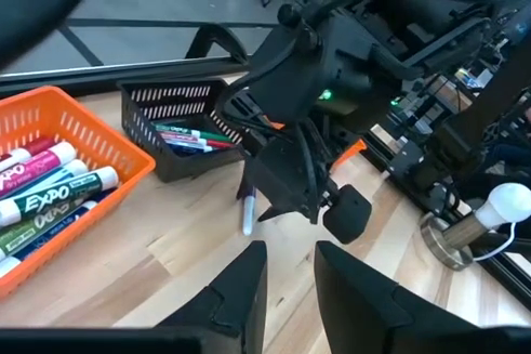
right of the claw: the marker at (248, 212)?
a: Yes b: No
b

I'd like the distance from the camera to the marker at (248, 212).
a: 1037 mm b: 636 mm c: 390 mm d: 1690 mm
c

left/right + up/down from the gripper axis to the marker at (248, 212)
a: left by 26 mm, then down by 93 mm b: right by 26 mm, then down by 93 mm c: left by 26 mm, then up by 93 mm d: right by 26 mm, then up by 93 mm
a

